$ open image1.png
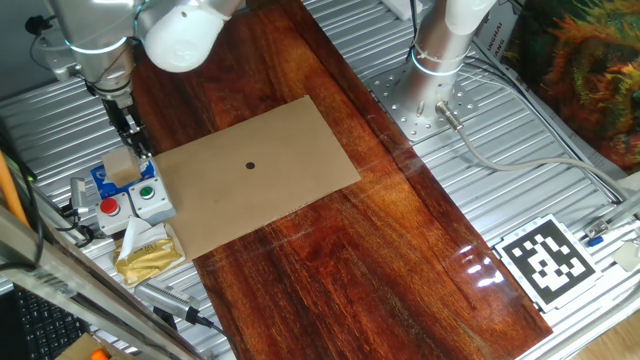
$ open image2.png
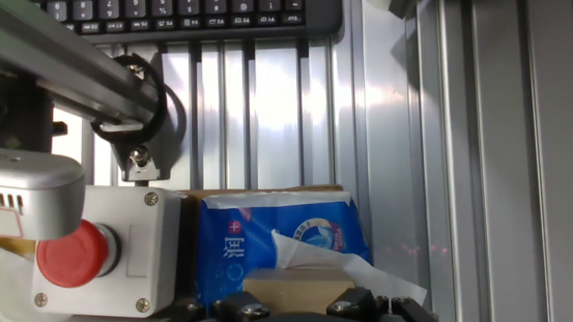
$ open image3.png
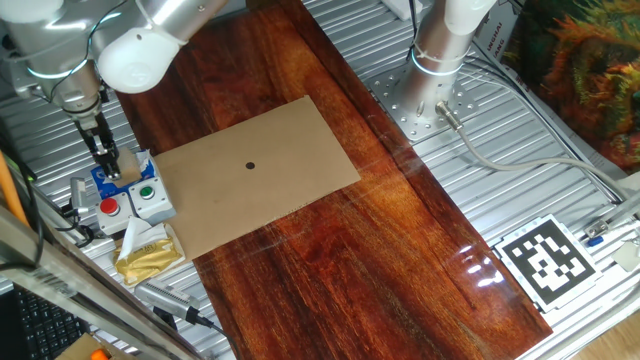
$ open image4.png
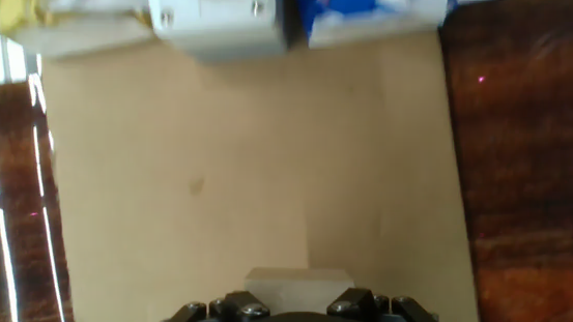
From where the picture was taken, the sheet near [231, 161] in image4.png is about 34.3 centimeters away.
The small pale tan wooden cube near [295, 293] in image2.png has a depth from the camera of 20.7 centimeters.
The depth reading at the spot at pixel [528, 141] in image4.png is 32.3 centimeters.
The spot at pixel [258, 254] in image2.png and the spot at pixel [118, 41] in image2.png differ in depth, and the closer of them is the spot at pixel [258, 254] in image2.png.
